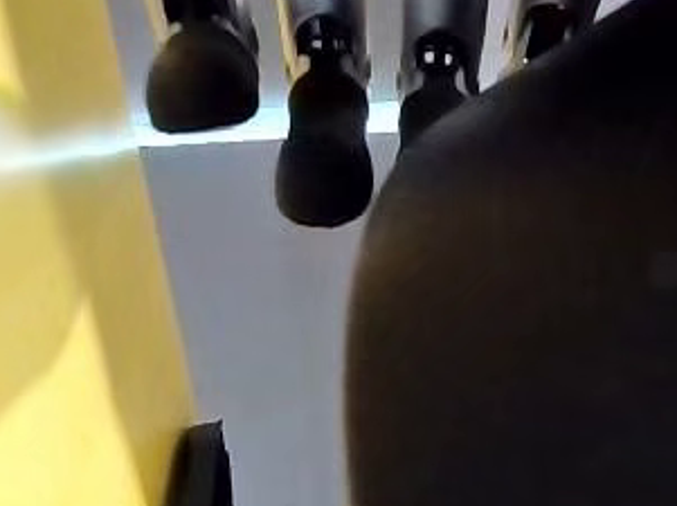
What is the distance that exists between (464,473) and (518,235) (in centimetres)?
2.4

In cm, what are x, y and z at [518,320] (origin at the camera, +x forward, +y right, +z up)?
(6.7, 1.7, -0.6)

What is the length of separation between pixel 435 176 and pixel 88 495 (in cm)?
33.6

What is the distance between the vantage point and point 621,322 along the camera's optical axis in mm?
60

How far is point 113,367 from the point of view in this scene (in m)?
0.413

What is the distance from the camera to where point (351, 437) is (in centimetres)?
7.7

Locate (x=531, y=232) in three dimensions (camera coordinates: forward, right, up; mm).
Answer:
(66, 19, 2)

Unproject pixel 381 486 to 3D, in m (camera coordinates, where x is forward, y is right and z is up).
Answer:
(0.071, 0.004, -0.024)

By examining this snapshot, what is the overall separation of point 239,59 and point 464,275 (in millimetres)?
79

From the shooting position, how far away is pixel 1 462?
0.266 m

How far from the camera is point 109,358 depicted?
0.405m

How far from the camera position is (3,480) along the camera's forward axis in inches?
10.50

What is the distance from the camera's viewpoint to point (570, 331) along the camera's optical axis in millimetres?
63

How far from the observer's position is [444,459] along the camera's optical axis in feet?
0.228

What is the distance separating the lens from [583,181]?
0.208 feet

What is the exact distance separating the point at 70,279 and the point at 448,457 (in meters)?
0.320

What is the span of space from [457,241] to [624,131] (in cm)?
2.0
